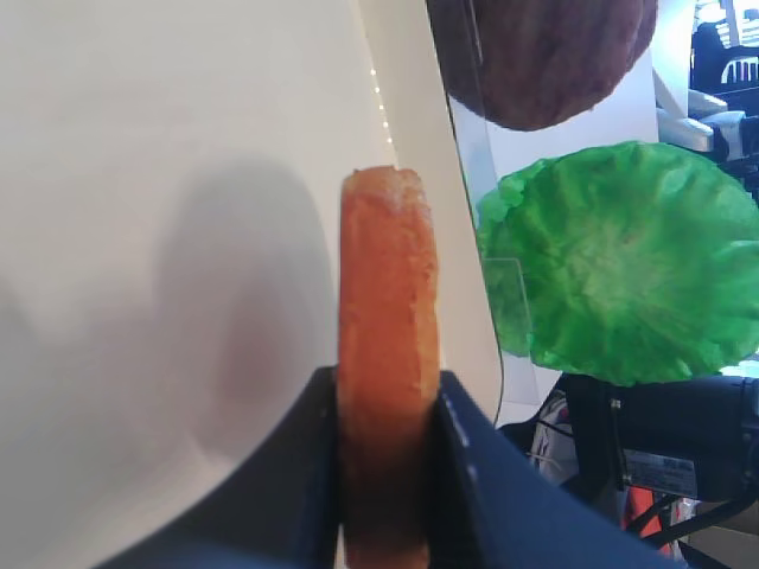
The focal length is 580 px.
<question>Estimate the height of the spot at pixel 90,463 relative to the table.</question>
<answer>0.000 m</answer>
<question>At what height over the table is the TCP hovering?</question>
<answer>0.068 m</answer>
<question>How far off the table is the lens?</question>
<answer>0.141 m</answer>
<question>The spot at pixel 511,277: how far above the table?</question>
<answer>0.025 m</answer>
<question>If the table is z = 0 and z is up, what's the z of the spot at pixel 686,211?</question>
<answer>0.093 m</answer>
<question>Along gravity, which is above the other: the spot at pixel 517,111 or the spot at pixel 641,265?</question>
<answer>the spot at pixel 641,265</answer>
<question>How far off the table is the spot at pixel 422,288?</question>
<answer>0.088 m</answer>
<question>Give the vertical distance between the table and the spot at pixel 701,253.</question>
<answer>0.098 m</answer>
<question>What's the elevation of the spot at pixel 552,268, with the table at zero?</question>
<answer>0.037 m</answer>
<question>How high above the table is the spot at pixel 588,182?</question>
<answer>0.057 m</answer>
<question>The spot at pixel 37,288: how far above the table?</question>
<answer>0.000 m</answer>
